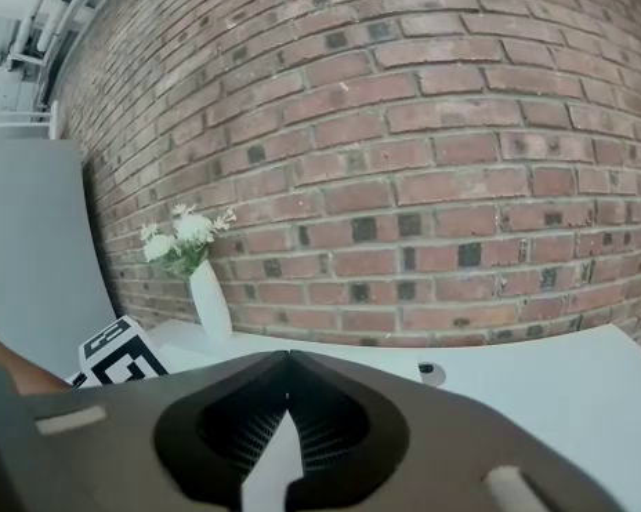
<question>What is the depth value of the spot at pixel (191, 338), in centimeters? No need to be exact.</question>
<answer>around 47 centimeters</answer>
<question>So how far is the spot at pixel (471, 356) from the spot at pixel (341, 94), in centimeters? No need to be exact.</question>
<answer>around 52 centimeters</answer>
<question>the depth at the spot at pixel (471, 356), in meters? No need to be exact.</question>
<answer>around 0.33 meters</answer>
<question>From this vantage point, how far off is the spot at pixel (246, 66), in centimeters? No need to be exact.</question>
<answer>around 32 centimeters</answer>
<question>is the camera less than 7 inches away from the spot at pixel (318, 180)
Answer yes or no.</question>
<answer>no</answer>
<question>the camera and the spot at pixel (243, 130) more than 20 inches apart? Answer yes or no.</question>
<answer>no</answer>
